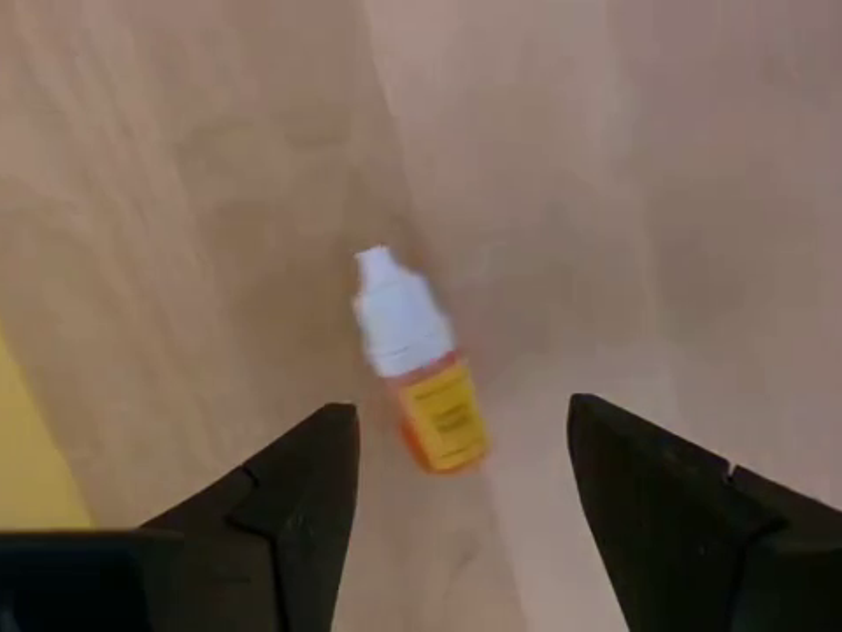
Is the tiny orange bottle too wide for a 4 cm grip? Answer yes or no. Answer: No.
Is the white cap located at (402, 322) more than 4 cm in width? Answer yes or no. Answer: No.
